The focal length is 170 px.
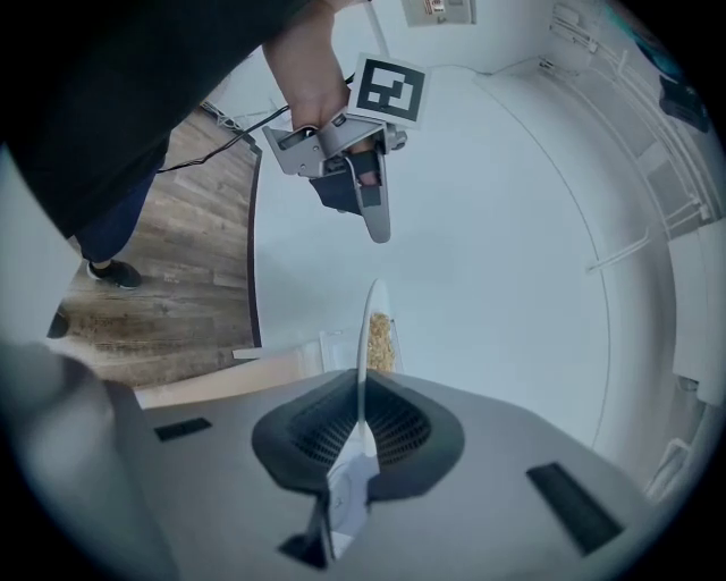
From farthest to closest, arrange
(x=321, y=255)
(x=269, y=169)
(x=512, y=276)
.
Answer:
(x=269, y=169) → (x=321, y=255) → (x=512, y=276)

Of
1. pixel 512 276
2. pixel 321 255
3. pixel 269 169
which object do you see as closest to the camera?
pixel 512 276

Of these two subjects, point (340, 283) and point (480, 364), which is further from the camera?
point (340, 283)

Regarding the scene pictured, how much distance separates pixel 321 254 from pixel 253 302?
599 millimetres

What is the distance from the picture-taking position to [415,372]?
714mm

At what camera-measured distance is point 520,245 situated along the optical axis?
0.61m

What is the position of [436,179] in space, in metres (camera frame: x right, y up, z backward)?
(0.375, 0.557, -0.759)

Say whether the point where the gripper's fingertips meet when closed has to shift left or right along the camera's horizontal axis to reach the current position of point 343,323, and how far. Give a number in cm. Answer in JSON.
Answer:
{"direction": "left", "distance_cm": 9.4}

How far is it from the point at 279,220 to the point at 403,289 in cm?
92.9

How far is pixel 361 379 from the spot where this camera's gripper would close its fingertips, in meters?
0.01

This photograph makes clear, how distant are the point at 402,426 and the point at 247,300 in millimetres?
1272

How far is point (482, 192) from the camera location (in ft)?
2.24

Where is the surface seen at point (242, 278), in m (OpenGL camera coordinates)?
(-0.830, 0.065, -1.035)

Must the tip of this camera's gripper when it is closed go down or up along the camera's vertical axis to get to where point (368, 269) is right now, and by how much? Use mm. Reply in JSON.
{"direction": "up", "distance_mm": 144}

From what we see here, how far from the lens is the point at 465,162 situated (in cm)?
71.3

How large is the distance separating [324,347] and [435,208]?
780 millimetres

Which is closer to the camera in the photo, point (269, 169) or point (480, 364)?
point (480, 364)

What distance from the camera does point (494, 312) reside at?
0.64 meters

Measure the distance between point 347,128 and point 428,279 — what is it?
702 mm

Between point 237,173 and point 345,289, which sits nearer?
point 345,289

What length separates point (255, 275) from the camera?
107.2 centimetres

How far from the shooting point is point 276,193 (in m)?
1.10

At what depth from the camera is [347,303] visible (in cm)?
85.0

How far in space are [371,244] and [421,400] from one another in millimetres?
819

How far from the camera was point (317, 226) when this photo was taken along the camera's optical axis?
95.6 centimetres

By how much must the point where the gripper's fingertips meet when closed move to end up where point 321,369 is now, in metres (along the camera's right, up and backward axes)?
(-0.123, -0.200, -0.390)

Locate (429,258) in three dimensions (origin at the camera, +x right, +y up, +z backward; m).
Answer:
(0.301, 0.137, -0.747)
